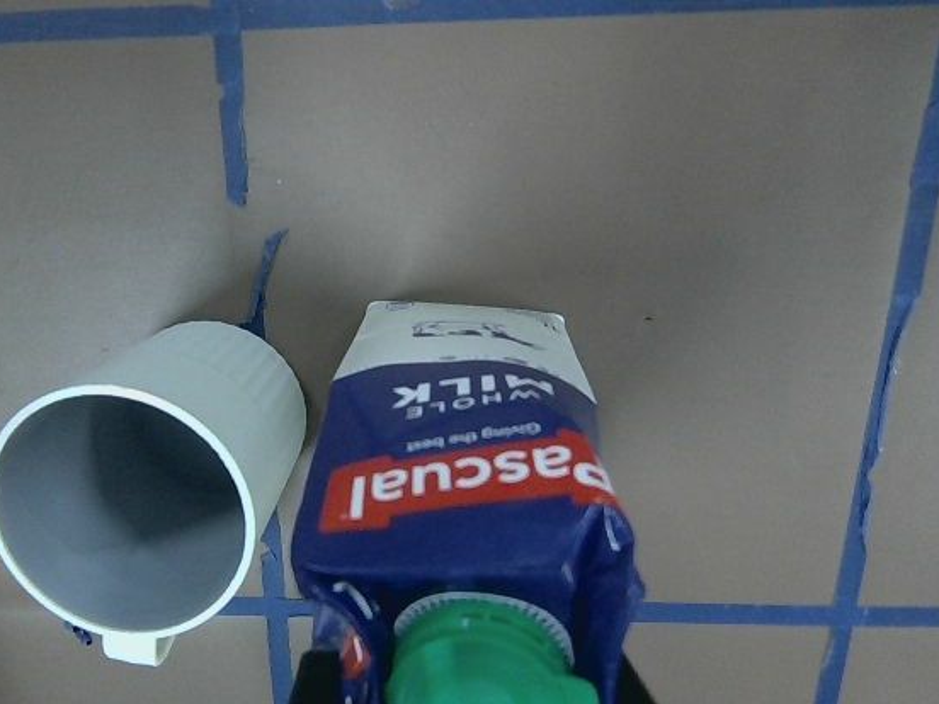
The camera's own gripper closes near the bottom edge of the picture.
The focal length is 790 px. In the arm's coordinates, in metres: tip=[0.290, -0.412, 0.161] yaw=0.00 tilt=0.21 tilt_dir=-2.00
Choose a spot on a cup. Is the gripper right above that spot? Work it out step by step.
Cup: pixel (135, 483)
Going straight down, the gripper lands at: (461, 698)
Offset right in the picture ≈ -0.128 m
Offset up in the picture ≈ -0.010 m (measured in the arm's xy plane; from this camera angle, the point appears above the landing spot)
Picture right, in the arm's axes = (cos(yaw), sin(yaw)) = (cos(0.00), sin(0.00)) = (1.000, 0.000)
Picture up, in the arm's axes = (-sin(yaw), cos(yaw)) = (0.000, 1.000)
Move = offset right × picture right + offset up × picture up = -0.128 × (1.000, 0.000) + (-0.010) × (0.000, 1.000) = (-0.128, -0.010) m
Target = tip + move = (0.290, -0.412) + (-0.128, -0.010) = (0.162, -0.422) m
Distance to move = √((-0.128)² + (-0.010)²) = 0.128 m
Lined up (within 0.02 m)? 0.128 ≥ 0.02, so no
